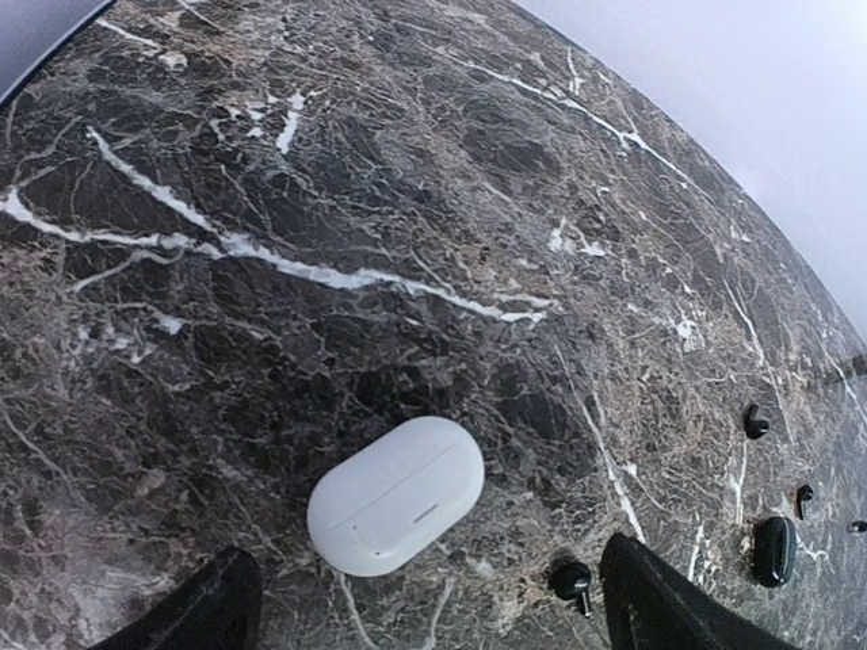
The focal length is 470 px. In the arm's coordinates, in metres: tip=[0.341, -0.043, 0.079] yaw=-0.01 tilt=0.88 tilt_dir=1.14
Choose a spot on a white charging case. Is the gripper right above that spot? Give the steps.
White charging case: at (393, 497)
Going straight down, the gripper lands at: (366, 551)
Error right in the image: about 0.008 m
Error up in the image: about 0.017 m
Image right, in the arm's axes = (cos(yaw), sin(yaw)) = (cos(-0.01), sin(-0.01)) = (1.000, -0.010)
Image up, in the arm's axes = (-sin(yaw), cos(yaw)) = (0.010, 1.000)
Move = error right * image right + error up * image up = 0.008 * (1.000, -0.010) + 0.017 * (0.010, 1.000) = (0.008, 0.017) m
New position = tip + move = (0.341, -0.043) + (0.008, 0.017) = (0.349, -0.026) m
Length of the move = sqrt(0.008^2 + 0.017^2) = 0.019 m
Lined up (within 0.02 m)? 0.019 < 0.02, so yes
